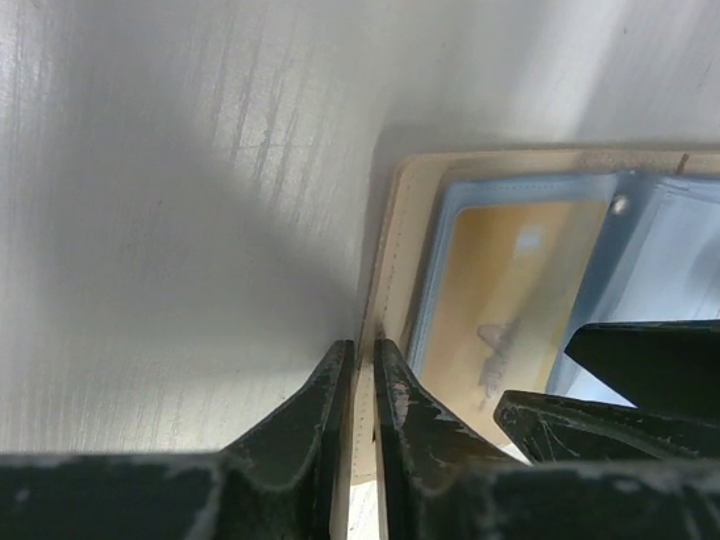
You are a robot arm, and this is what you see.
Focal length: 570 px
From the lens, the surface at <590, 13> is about 13.7 centimetres away.
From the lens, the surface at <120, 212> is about 11.0 centimetres away.
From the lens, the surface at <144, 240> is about 11.4 centimetres away.
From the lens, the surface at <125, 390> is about 12.7 centimetres away.
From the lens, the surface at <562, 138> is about 15.0 centimetres away.
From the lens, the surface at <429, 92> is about 12.7 centimetres away.
